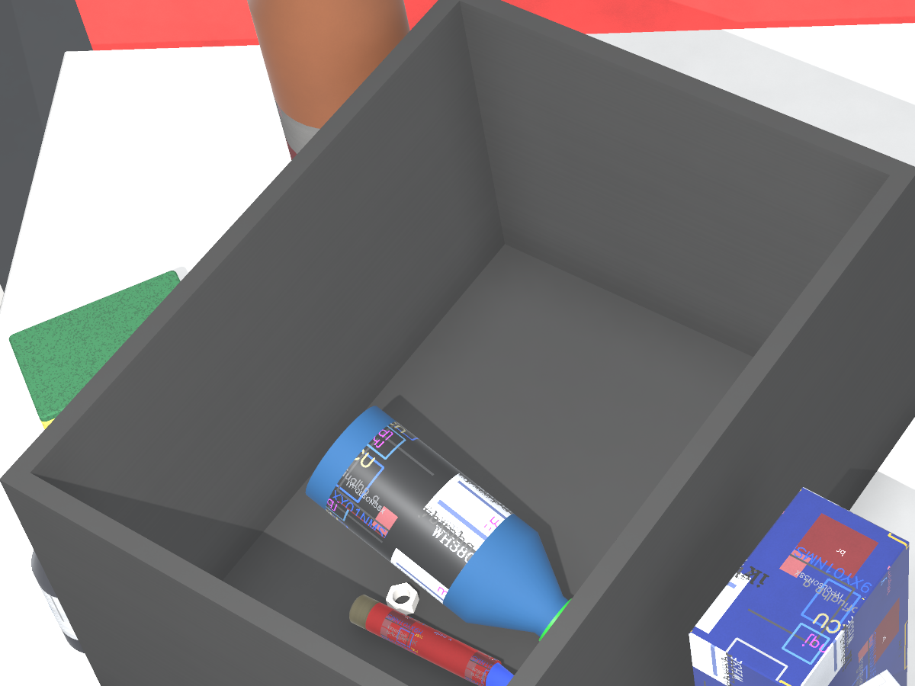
Along the viewing direction, how far away is the bottle at (437,526)?

1.37 metres

please estimate depth for the nut at (399,592)

1.43 metres

Quick one: the spot at (232,623) or the spot at (737,92), which is farther out from the camera?

the spot at (737,92)

Quick one: depth of the spot at (695,603)?

1.27 metres

Find the depth of the spot at (158,593).

1.23 metres

